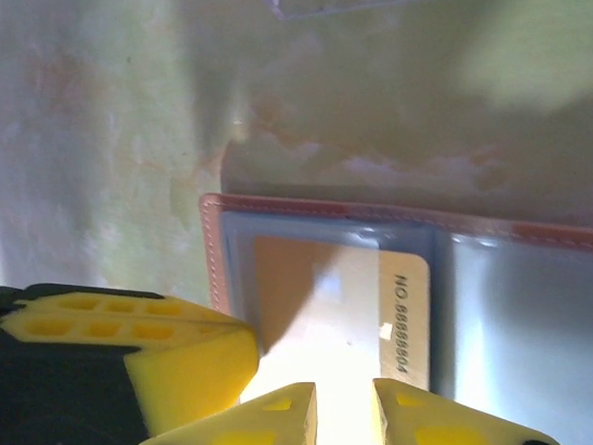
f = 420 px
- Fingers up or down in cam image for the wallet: up
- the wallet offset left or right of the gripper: right by 43mm
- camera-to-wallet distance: 90mm
